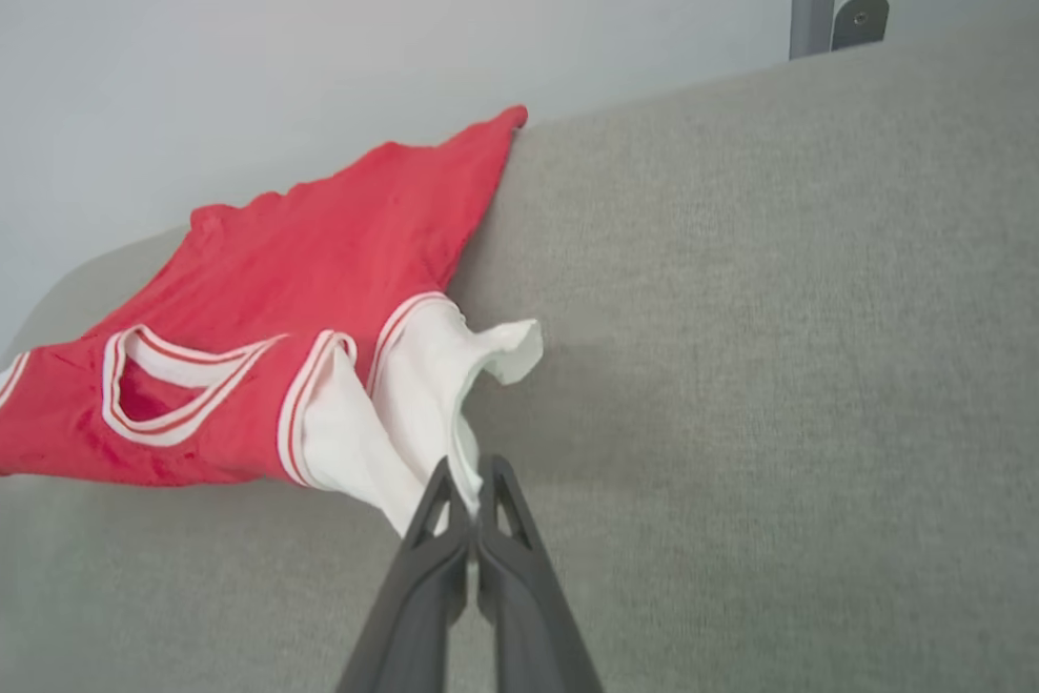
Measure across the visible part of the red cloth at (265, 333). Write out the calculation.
Actual size: about 36.7 cm
Edges: (90, 479), (526, 116)
Size in the image = sqrt((526 - 90)^2 + (479 - 116)^2) = 567 px
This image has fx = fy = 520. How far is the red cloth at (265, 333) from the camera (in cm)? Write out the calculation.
Depth = focal length * actual size / size in the image = 520 * 36.7 / 567 = 33.7 cm
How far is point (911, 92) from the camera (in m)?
0.266
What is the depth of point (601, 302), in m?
0.264
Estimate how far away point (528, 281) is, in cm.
28.9
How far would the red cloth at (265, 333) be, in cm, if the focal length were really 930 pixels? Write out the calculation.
Depth = focal length * actual size / size in the image = 930 * 36.7 / 567 = 60.2 cm
